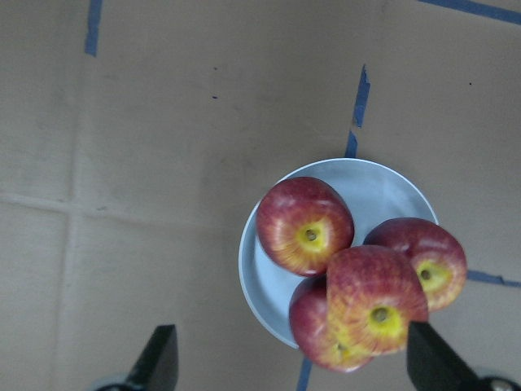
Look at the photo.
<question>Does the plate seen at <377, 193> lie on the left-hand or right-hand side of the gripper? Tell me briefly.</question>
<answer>Right, I think.</answer>
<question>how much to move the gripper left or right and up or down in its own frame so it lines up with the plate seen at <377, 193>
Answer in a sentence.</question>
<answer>Shift 8.8 centimeters right and 4.2 centimeters up.</answer>
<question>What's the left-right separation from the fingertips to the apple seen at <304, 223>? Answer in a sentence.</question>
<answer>It's 1.8 centimeters right.</answer>
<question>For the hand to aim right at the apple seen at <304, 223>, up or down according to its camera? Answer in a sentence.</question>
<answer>Shift up.</answer>
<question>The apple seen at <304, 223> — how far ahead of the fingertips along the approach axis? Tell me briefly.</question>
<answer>11.5 centimeters forward.</answer>
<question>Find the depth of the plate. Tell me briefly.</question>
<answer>33.4 centimeters from the camera.</answer>
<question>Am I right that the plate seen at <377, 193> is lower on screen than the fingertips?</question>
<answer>No.</answer>
